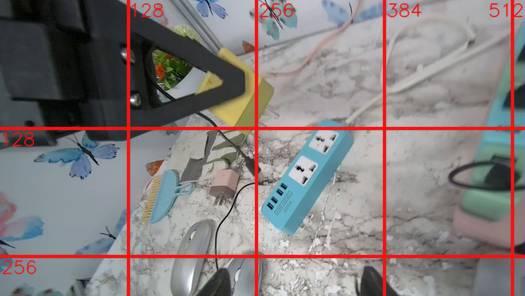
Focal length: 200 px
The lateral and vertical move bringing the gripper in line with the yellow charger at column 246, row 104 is 32 millimetres left and 59 millimetres up.
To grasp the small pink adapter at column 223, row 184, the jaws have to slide left.
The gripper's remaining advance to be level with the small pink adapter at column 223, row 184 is 239 millimetres.
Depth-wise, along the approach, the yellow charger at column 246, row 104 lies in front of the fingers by 86 millimetres.
